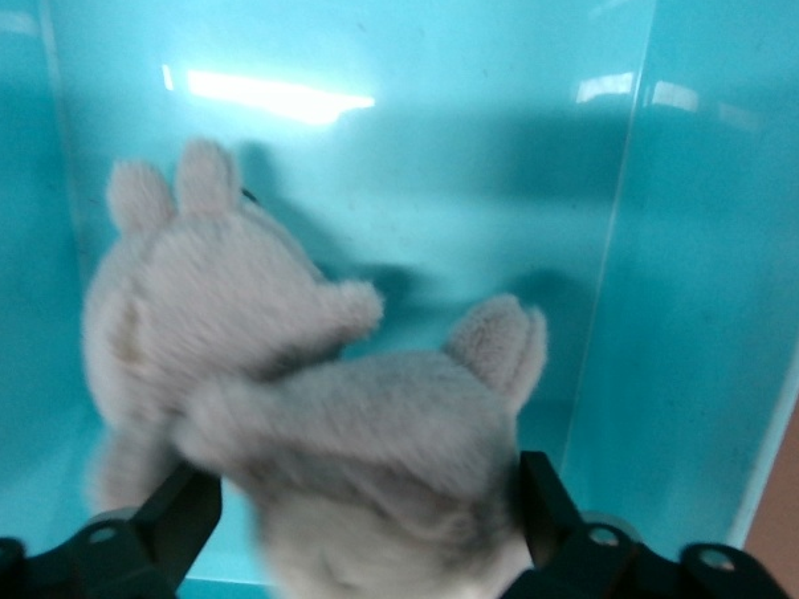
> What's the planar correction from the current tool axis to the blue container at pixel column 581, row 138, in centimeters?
In the tool frame, pointing the fingers straight at the blue container at pixel column 581, row 138 calls for a shift of 7.9 centimeters to the right and 11.6 centimeters up.
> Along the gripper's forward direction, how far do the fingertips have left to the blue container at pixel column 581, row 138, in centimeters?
Close to 4.2 centimeters.
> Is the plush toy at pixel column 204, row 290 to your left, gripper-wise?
yes
